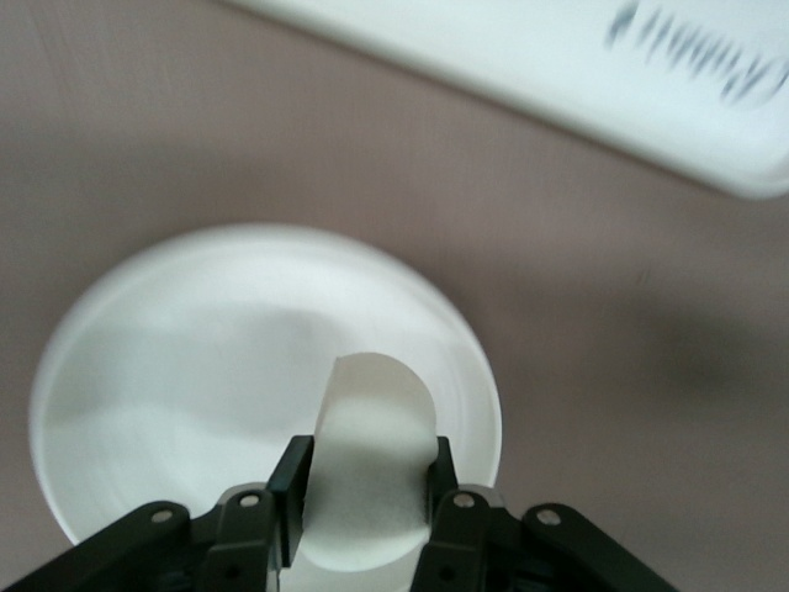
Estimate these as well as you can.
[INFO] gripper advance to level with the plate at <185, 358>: 4.6 cm
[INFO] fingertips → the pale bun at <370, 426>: 4.1 cm
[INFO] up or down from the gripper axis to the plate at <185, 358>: up
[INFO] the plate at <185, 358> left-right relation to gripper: left
